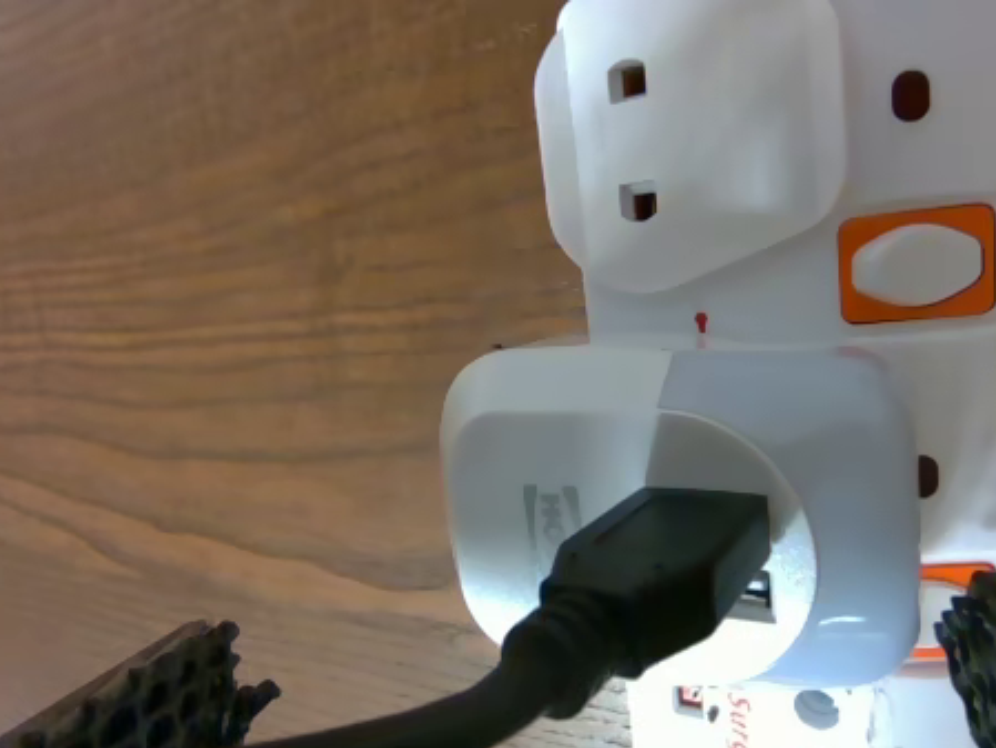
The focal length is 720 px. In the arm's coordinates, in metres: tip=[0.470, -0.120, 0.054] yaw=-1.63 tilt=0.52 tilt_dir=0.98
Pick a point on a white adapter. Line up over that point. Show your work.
White adapter: pixel (526, 480)
Spot straight below the gripper: (704, 511)
Offset right in the picture: about -0.010 m
Offset up in the picture: about 0.021 m
Picture right, in the arm's axes = (cos(yaw), sin(yaw)) = (cos(-1.63), sin(-1.63)) = (-0.059, -0.998)
Picture up, in the arm's axes = (-sin(yaw), cos(yaw)) = (0.998, -0.059)
Move = offset right * picture right + offset up * picture up = -0.010 * (-0.059, -0.998) + 0.021 * (0.998, -0.059) = (0.022, 0.009) m
Target = tip + move = (0.470, -0.120) + (0.022, 0.009) = (0.492, -0.111) m
Length of the move = sqrt(0.022^2 + 0.009^2) = 0.024 m
Already lined up (within 0.02 m)? 0.024 >= 0.02, so no
